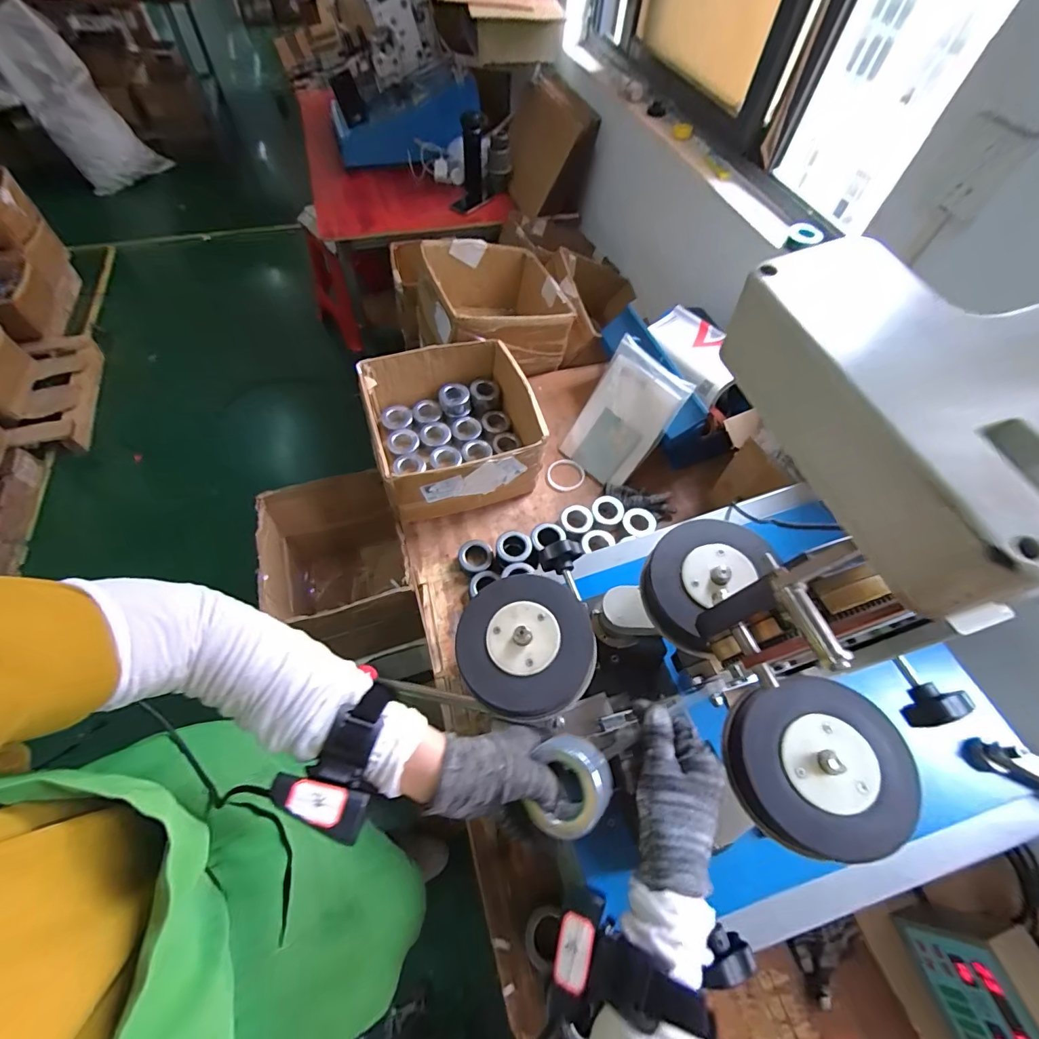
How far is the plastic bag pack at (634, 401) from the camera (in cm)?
97.9
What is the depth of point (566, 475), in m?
1.028
